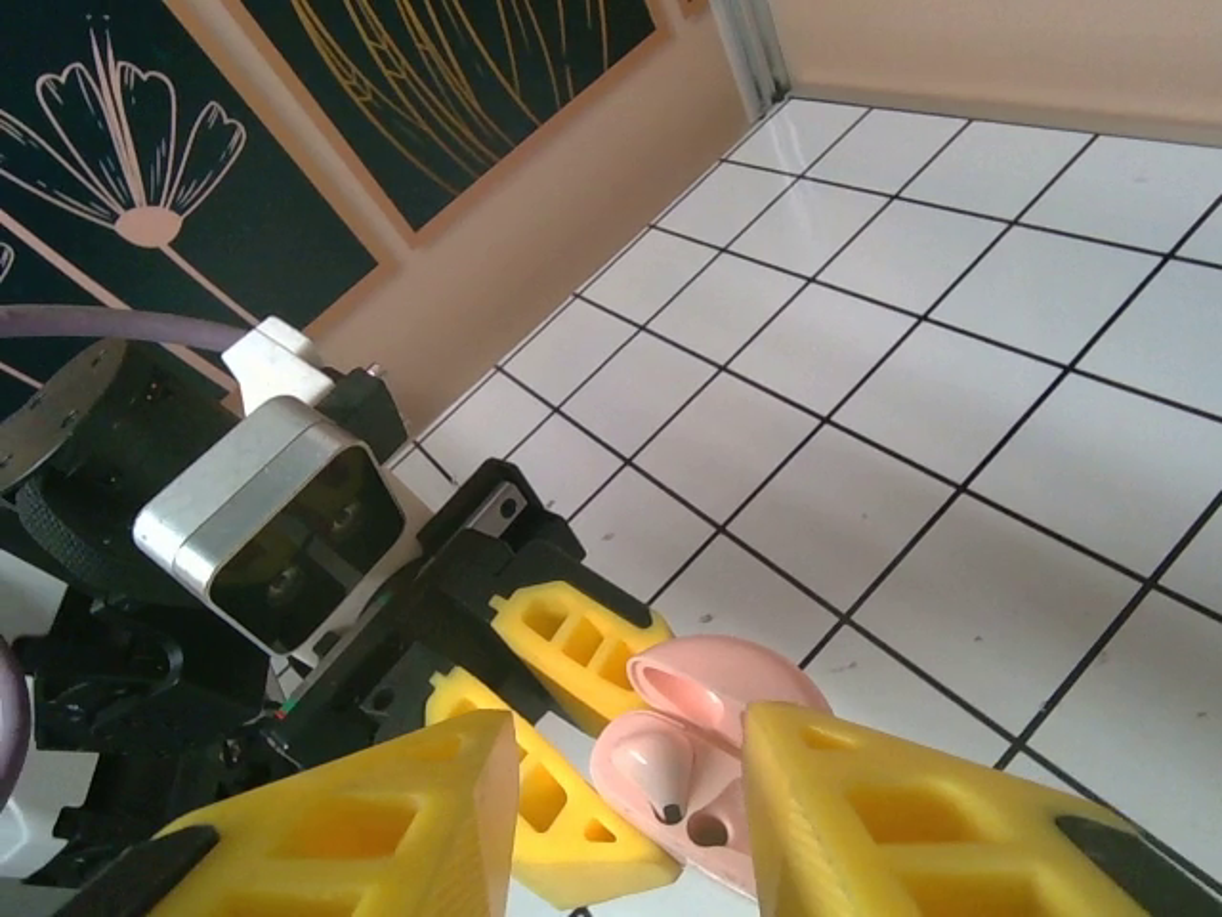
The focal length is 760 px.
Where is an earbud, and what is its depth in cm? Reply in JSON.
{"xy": [655, 759], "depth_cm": 14.5}
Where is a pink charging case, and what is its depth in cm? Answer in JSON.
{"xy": [697, 682], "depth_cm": 14.6}
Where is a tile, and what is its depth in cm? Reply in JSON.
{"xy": [1110, 467], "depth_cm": 39.2}
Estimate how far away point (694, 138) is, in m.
0.794
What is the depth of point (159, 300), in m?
0.582
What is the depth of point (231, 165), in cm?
57.2
